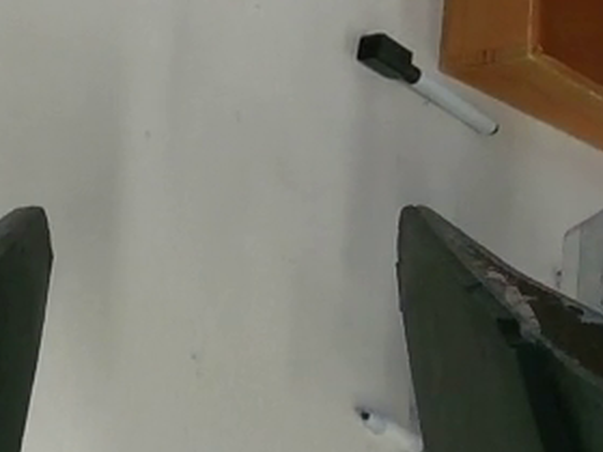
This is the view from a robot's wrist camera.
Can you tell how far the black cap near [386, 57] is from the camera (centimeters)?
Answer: about 36.5 cm
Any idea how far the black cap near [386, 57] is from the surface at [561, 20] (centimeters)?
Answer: about 15.4 cm
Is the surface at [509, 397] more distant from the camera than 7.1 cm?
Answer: yes
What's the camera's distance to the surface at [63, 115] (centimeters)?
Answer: about 26.4 cm
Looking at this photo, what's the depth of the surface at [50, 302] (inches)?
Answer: about 10.3 in
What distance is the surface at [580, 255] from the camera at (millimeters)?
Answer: about 269 mm
